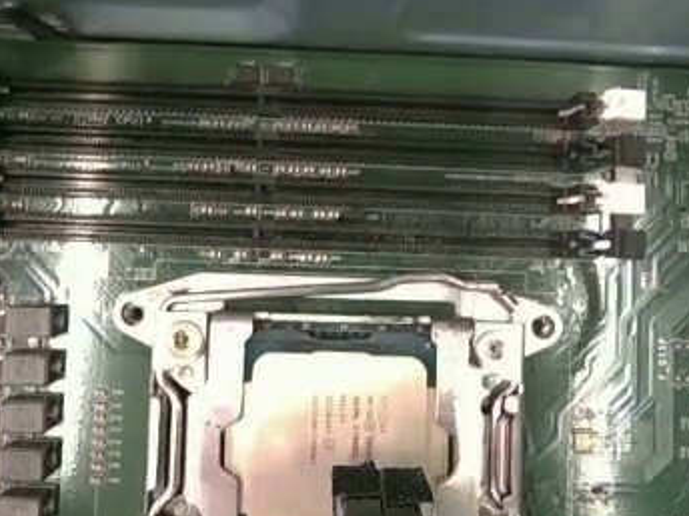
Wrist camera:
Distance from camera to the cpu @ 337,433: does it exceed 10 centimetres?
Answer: Yes
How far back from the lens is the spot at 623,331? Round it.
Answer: 19 centimetres
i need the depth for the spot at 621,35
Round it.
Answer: 18 centimetres
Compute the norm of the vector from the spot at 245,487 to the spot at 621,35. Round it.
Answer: 13 centimetres
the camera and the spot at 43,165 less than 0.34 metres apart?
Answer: Yes
